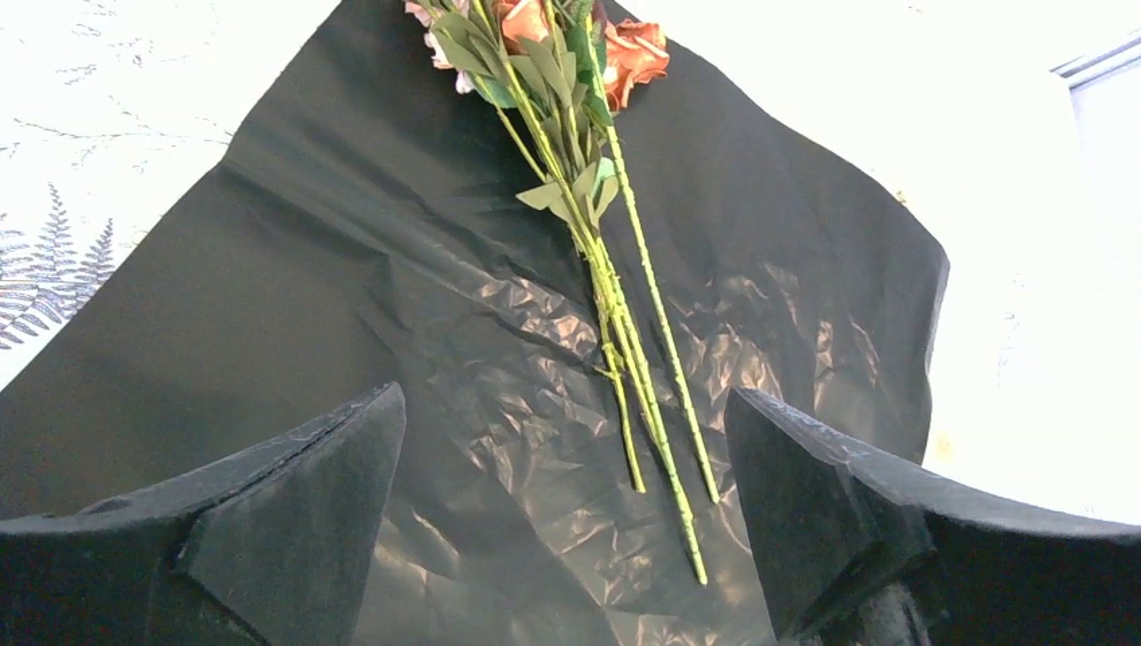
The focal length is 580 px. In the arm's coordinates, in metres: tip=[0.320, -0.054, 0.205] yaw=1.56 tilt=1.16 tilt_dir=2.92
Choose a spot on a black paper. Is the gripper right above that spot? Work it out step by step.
Black paper: pixel (350, 268)
Spot straight below the gripper: (417, 437)
Offset right in the image ≈ -0.043 m
Offset up in the image ≈ 0.090 m
Image right, in the arm's axes = (cos(yaw), sin(yaw)) = (cos(1.56), sin(1.56)) = (0.011, 1.000)
Image up, in the arm's axes = (-sin(yaw), cos(yaw)) = (-1.000, 0.011)
Move = offset right · image right + offset up · image up = -0.043 · (0.011, 1.000) + 0.090 · (-1.000, 0.011) = (-0.090, -0.042) m
Target = tip + move = (0.320, -0.054) + (-0.090, -0.042) = (0.230, -0.096) m
Distance to move = √((-0.090)² + (-0.042)²) = 0.099 m
Lined up (within 0.02 m)? 0.099 ≥ 0.02, so no
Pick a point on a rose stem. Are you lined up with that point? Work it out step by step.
Rose stem: pixel (611, 131)
Spot straight below the gripper: (417, 437)
Offset right in the image ≈ 0.099 m
Offset up in the image ≈ 0.189 m
Image right, in the arm's axes = (cos(yaw), sin(yaw)) = (cos(1.56), sin(1.56)) = (0.011, 1.000)
Image up, in the arm's axes = (-sin(yaw), cos(yaw)) = (-1.000, 0.011)
Move = offset right · image right + offset up · image up = 0.099 · (0.011, 1.000) + 0.189 · (-1.000, 0.011) = (-0.188, 0.101) m
Target = tip + move = (0.320, -0.054) + (-0.188, 0.101) = (0.132, 0.047) m
Distance to move = √((-0.188)² + 0.101²) = 0.213 m
Lined up (within 0.02 m)? 0.213 ≥ 0.02, so no
